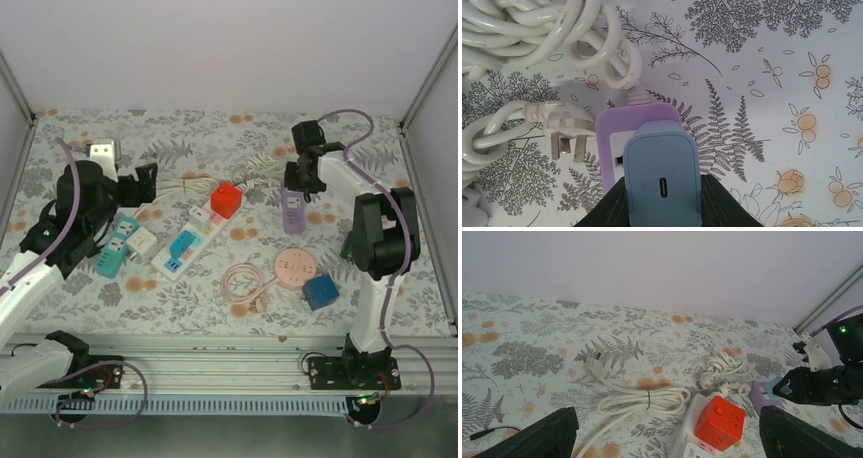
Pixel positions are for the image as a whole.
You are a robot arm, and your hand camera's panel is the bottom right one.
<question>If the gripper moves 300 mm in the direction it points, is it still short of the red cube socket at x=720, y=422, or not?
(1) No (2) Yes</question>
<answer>1</answer>
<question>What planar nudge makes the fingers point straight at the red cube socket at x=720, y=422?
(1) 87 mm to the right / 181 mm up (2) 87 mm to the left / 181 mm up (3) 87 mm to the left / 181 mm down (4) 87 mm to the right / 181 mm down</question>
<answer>4</answer>
